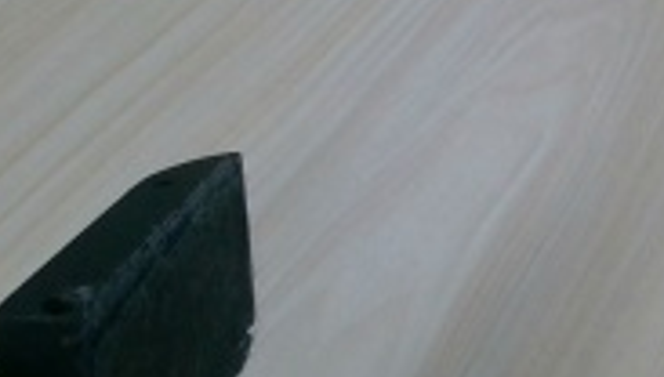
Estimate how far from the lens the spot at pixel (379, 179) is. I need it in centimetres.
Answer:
It's roughly 25.8 cm from the lens.
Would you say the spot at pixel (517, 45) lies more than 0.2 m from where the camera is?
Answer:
Yes
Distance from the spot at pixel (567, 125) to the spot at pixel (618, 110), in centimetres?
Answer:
Around 1.9 cm, point to point.
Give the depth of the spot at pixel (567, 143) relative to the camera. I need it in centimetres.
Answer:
Close to 25.4 cm.
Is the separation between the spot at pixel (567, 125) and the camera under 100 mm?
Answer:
No
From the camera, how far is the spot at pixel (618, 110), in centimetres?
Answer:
Approximately 25.7 cm.
